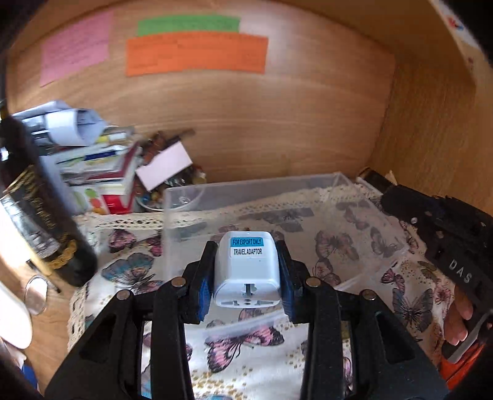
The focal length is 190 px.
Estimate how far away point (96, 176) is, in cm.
16.0
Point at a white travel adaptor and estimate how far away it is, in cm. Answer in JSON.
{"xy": [247, 281], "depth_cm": 7.7}
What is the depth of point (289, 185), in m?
0.26
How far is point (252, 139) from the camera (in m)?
0.32
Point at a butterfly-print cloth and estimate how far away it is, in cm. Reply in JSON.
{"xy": [261, 360], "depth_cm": 13.2}
